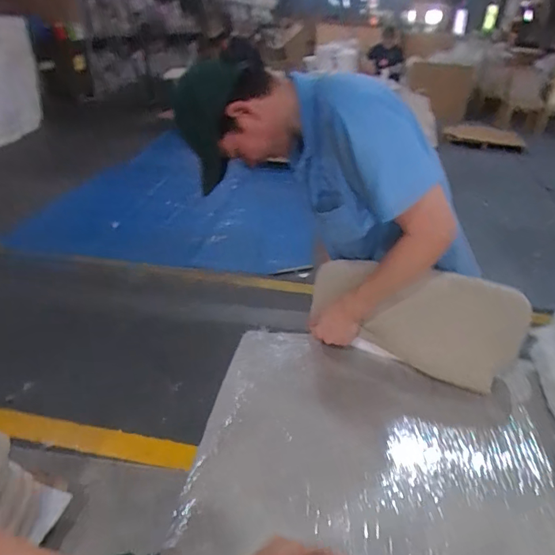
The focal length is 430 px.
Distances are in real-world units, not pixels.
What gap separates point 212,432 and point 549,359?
2.181 ft

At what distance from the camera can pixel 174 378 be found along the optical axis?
212.5cm

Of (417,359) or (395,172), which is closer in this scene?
(395,172)

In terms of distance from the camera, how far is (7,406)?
1.780 metres

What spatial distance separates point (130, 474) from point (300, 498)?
113.0 centimetres

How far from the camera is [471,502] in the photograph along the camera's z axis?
0.688 meters

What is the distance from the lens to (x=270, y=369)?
0.921m

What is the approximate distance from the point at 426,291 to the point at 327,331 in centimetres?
25.1

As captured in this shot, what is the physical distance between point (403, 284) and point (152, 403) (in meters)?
1.612

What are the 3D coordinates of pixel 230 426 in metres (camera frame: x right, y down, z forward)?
(-0.086, 0.273, 0.794)

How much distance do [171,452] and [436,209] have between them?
1.375 metres

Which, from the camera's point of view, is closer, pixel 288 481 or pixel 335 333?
pixel 288 481

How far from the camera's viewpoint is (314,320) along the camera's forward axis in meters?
1.027

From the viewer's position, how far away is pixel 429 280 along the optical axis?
864 mm

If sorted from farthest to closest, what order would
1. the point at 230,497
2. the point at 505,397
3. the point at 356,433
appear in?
1. the point at 505,397
2. the point at 356,433
3. the point at 230,497

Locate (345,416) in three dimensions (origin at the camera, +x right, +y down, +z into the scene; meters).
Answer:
(0.129, 0.264, 0.824)

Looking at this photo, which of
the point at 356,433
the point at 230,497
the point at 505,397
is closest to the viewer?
the point at 230,497

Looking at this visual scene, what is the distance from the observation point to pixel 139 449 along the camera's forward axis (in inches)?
65.11

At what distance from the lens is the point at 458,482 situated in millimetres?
711

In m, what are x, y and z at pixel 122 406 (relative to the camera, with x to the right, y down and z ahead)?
(-0.769, 0.643, 2.159)

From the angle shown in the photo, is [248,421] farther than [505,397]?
No

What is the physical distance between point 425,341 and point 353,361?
16.7cm

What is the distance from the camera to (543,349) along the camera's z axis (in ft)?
2.917
